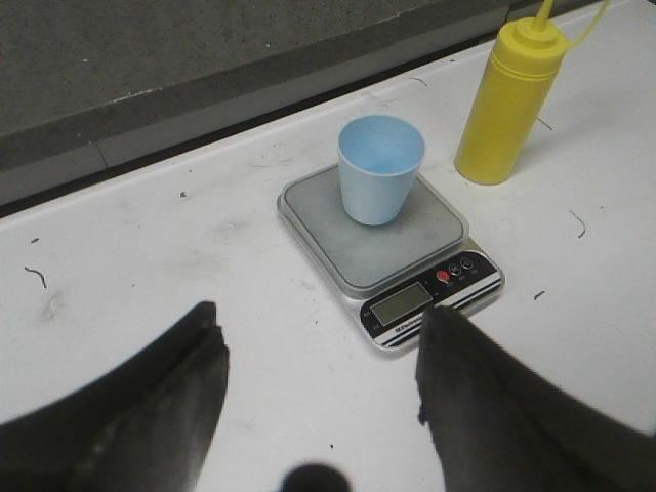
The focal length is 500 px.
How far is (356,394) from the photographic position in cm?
41.0

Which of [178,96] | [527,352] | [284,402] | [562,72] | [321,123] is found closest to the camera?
[284,402]

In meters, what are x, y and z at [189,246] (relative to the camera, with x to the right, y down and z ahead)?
(-0.138, 0.023, 0.498)

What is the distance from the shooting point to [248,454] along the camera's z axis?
380 mm

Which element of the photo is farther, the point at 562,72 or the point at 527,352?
the point at 562,72

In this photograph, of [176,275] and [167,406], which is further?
[176,275]

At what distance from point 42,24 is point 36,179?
187 millimetres

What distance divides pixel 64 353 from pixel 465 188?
16.79 inches

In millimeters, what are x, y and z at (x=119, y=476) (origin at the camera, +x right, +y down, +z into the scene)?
(-28, 34, 69)

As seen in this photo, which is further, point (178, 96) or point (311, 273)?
point (178, 96)

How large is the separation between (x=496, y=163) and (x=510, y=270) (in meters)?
0.119

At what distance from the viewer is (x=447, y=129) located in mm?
625

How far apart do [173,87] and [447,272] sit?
0.324 metres

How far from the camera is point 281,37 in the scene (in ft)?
1.858

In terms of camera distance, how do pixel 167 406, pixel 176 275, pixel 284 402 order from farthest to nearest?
pixel 176 275 > pixel 284 402 > pixel 167 406

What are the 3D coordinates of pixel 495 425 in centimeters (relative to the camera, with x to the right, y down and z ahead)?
(2.7, 3.3, 8.2)

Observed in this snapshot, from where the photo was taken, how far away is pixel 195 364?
0.095 meters

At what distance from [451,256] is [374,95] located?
10.97 inches

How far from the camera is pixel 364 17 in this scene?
1.961 ft

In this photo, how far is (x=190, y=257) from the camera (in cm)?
49.0

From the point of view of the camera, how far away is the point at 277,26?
0.580 metres

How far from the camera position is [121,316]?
1.471 ft

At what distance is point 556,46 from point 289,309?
334 mm
